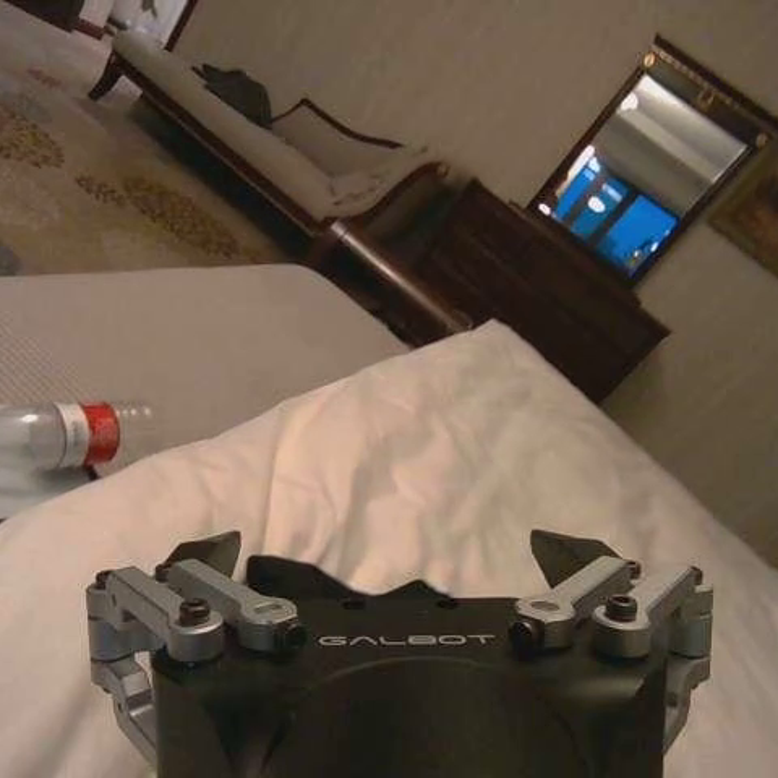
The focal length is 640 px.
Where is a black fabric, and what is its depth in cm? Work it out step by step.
Pixel: (243, 93)
Edges: (204, 65), (272, 114)
Size in the image = sqrt((272 - 204)**2 + (114 - 65)**2) = 84 px
Actual size ~ 45.7 cm
Distance from the camera = focal length * actual size / size in the image = 640 * 45.7 / 84 = 348.2 cm
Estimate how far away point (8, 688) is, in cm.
26.4
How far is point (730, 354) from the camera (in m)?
3.205
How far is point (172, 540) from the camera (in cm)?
37.7
